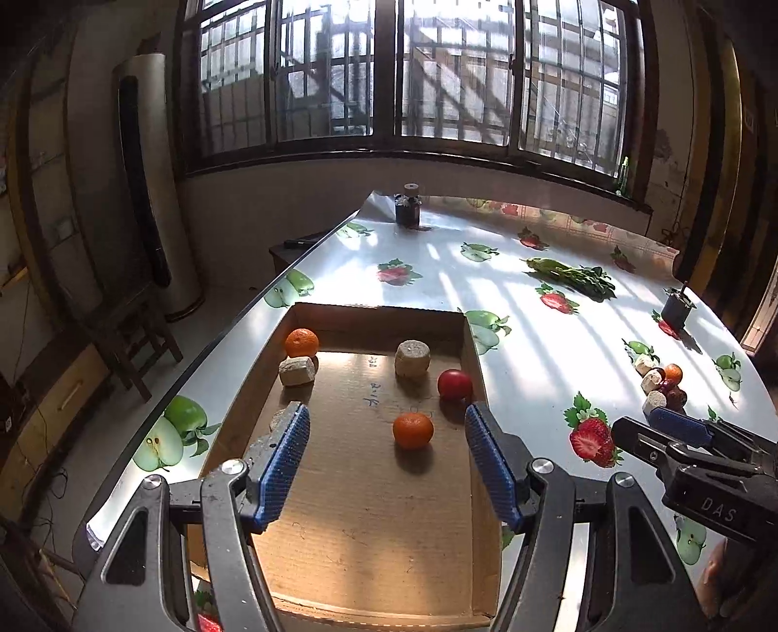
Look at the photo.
Jaw opening for the red fruit @ column 455, row 385, in cm? Just the number.
Answer: 3.2
the depth at the red fruit @ column 455, row 385, in cm? Just the number.
Answer: 25.8
